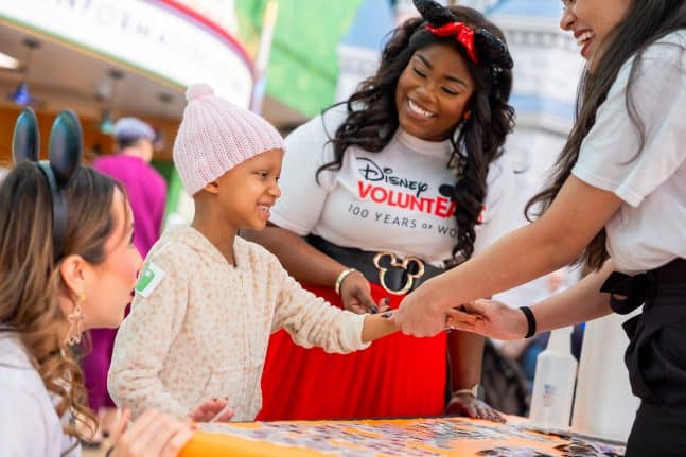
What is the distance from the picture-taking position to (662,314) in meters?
1.22

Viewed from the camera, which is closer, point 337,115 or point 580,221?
point 580,221

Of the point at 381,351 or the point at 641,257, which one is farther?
the point at 381,351

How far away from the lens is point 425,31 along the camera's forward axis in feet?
6.89

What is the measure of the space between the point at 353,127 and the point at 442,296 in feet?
2.32

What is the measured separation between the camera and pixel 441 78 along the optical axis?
203cm

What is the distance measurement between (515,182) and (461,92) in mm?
333

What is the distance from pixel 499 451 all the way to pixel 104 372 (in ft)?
11.3

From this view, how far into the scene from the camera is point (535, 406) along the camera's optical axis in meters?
2.22

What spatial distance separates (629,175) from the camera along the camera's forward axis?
1216 millimetres

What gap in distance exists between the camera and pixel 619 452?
5.08 feet

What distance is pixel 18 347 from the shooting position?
1331 mm

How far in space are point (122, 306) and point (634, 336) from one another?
2.60ft

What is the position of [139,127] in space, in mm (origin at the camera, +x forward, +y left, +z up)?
(5172, 1120, 554)

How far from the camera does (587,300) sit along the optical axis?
1.73 meters

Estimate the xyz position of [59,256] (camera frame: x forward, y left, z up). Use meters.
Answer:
(1.39, 0.42, -0.04)

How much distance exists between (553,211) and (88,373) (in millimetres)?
3582

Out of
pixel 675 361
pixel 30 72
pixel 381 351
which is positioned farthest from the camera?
pixel 30 72

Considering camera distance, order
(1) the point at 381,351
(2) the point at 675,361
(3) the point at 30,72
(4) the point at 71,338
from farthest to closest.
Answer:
(3) the point at 30,72, (1) the point at 381,351, (4) the point at 71,338, (2) the point at 675,361

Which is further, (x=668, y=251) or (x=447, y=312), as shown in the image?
(x=447, y=312)

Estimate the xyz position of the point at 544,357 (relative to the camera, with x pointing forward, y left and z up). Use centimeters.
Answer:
(225, -48, -31)

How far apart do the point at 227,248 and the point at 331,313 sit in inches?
9.9

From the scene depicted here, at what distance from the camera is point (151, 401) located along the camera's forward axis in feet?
4.51
